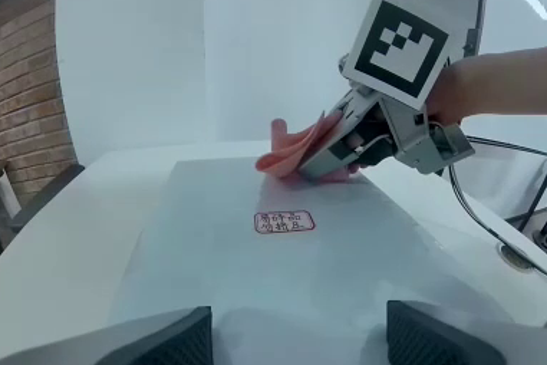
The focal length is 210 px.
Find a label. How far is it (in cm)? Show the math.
Pixel: (276, 222)
Edge pixels: (254, 223), (311, 220)
Size in pixels = sqrt((311 - 254)**2 + (223 - 220)**2) = 57 px
Physical size ~ 3.8 cm
Depth = focal length * physical size / size in pixels = 210 * 3.8 / 57 = 14.0 cm
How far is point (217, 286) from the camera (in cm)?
10.6
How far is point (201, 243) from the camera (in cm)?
12.4
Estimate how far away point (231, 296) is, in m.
0.103
